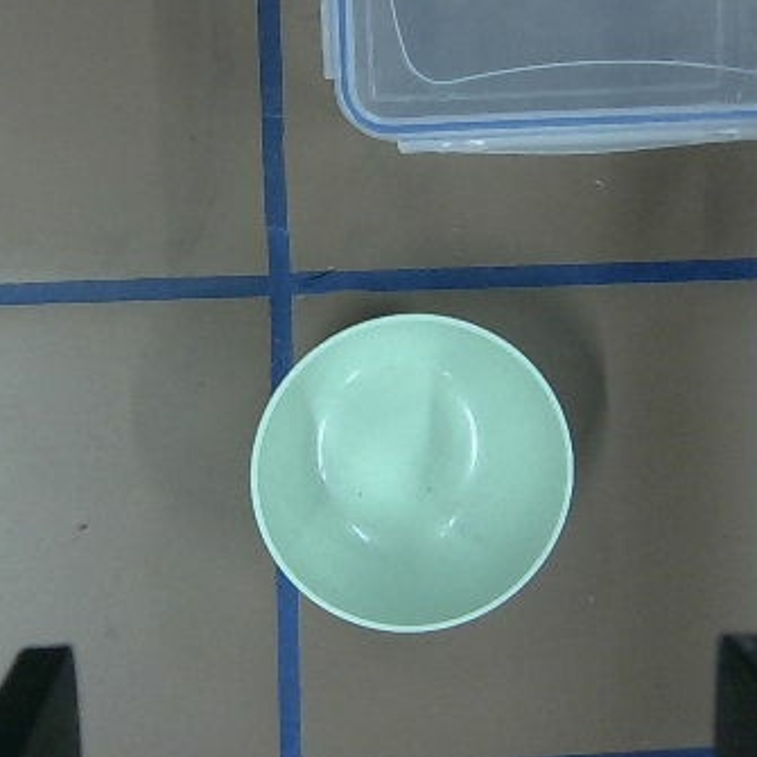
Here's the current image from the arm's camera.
lateral delta fingertips to the green bowl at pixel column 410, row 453
[a] left by 3.2 centimetres
[b] right by 3.2 centimetres

b

What depth does the camera see the green bowl at?
[a] 48.0 centimetres
[b] 24.1 centimetres

a

